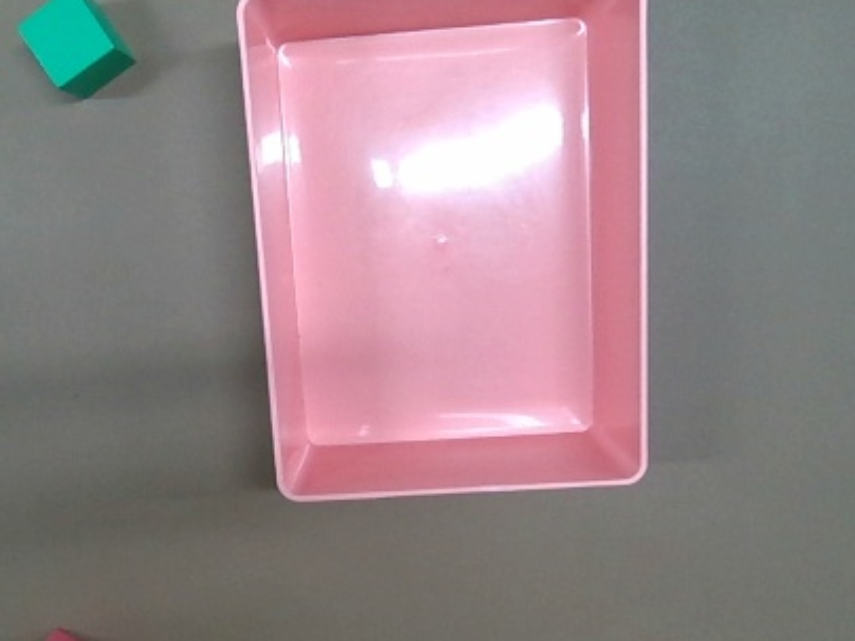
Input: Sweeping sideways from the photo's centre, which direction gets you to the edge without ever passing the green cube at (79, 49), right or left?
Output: Right
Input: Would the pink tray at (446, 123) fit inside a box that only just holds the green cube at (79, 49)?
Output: No
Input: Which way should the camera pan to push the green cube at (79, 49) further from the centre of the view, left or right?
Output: Right
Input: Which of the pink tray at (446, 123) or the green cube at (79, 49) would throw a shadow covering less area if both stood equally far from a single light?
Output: The green cube
